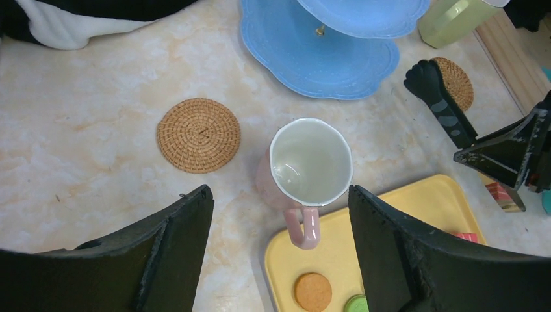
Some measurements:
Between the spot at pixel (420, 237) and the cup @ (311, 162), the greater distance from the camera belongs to the cup @ (311, 162).
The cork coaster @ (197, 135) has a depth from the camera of 13.6 inches.
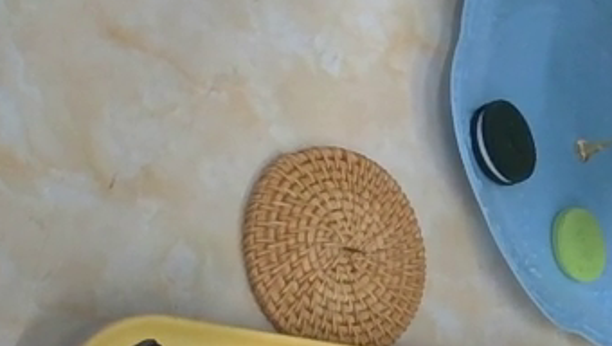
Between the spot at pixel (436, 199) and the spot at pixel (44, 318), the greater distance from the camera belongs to the spot at pixel (436, 199).
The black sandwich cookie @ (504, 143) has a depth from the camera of 16.5 inches.
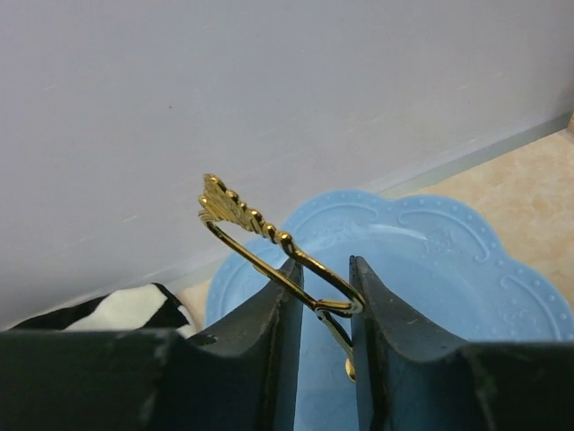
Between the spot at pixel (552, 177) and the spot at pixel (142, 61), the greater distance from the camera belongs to the spot at pixel (552, 177).
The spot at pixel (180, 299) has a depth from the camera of 17.7 inches.
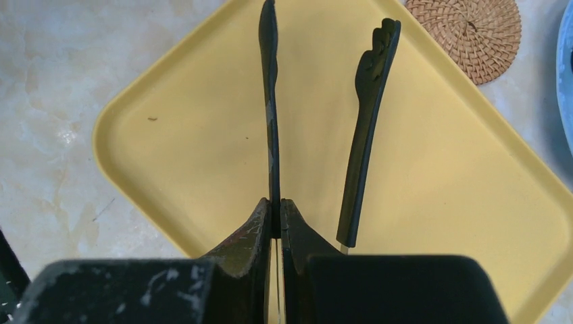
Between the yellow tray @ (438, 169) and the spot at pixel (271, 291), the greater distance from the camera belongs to the yellow tray @ (438, 169).
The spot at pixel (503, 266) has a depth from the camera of 8.6 inches.
